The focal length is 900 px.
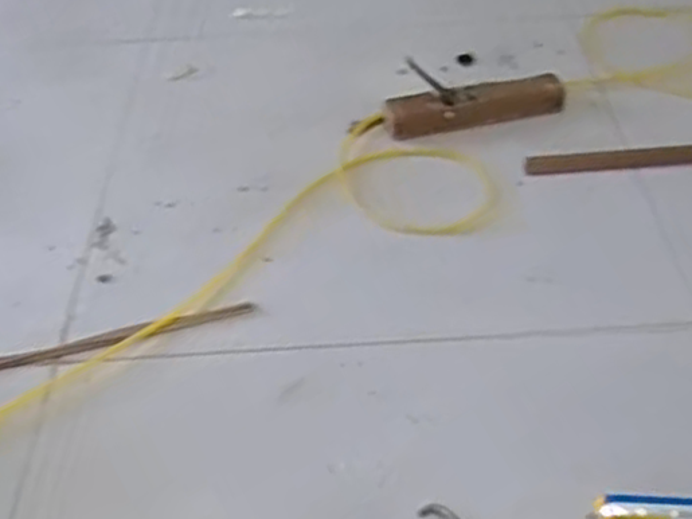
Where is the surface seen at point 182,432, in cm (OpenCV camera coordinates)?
(-17.9, 18.8, 98.4)

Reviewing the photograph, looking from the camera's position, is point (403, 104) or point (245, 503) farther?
point (403, 104)

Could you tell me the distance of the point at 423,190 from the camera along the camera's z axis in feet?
4.110

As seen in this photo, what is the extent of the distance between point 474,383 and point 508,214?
1.075 feet

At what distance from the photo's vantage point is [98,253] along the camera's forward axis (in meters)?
1.199

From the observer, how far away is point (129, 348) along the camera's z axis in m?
1.089

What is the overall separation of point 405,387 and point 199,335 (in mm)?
269

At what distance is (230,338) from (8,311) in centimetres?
28.8

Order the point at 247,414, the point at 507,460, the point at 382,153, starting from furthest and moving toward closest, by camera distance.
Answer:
1. the point at 382,153
2. the point at 247,414
3. the point at 507,460

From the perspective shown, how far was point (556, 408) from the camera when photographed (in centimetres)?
93.6

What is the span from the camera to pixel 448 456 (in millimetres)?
924

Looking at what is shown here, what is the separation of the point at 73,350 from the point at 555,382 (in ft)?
1.868

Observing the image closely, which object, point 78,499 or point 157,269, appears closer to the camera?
point 78,499

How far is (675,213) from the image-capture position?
3.913ft

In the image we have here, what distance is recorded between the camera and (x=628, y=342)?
0.997 m

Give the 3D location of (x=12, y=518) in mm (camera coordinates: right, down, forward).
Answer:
(-338, 263, 922)

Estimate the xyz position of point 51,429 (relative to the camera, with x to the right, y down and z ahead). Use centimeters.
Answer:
(-32.5, 18.8, 100.2)

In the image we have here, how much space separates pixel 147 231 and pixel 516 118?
579 mm

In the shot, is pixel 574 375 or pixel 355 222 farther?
pixel 355 222

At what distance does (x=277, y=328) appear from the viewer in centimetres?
110.3

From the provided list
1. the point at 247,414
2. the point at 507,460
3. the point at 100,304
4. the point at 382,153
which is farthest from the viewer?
the point at 382,153

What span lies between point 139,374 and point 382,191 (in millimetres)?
422

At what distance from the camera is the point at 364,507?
35.59 inches
